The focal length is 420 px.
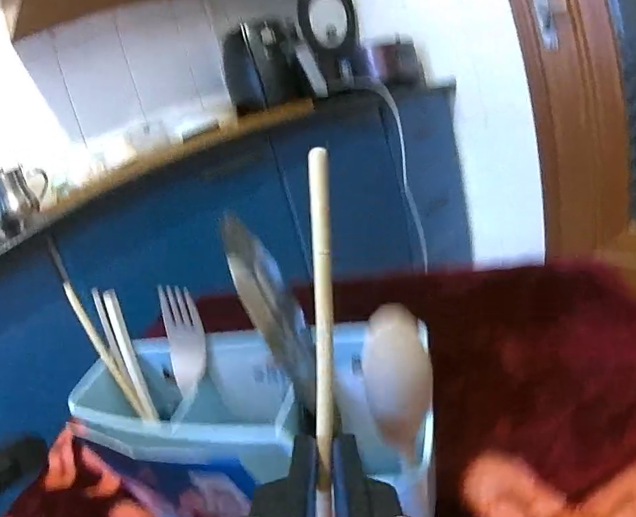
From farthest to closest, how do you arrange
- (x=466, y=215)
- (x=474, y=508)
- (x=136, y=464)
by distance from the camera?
1. (x=466, y=215)
2. (x=474, y=508)
3. (x=136, y=464)

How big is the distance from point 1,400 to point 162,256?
375mm

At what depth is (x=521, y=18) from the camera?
3.270 ft

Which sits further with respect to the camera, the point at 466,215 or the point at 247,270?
the point at 466,215

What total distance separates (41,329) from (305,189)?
1.979 feet

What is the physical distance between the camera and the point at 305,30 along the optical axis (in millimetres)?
1248

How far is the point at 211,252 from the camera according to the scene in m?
0.77

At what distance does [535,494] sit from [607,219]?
1.20 metres

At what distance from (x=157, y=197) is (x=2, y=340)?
35.4 centimetres

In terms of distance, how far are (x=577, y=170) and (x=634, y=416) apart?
3.713 ft

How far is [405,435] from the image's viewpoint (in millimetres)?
137

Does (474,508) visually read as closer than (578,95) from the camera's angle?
Yes

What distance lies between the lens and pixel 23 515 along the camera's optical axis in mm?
254

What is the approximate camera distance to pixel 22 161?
2.944 feet

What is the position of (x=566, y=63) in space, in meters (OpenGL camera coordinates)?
(0.702, 0.606, -0.968)

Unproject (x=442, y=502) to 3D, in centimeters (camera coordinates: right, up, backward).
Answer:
(7.7, -14.5, -21.4)

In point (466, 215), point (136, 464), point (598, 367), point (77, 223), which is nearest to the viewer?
point (136, 464)

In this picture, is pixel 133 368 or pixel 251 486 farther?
pixel 133 368

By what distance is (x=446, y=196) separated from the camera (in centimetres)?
134.3

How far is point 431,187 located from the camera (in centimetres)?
127.4

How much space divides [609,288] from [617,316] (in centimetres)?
5.0

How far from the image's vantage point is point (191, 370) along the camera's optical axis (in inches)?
8.74

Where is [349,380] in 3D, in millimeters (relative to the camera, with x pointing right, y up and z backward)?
(16, -61, -203)
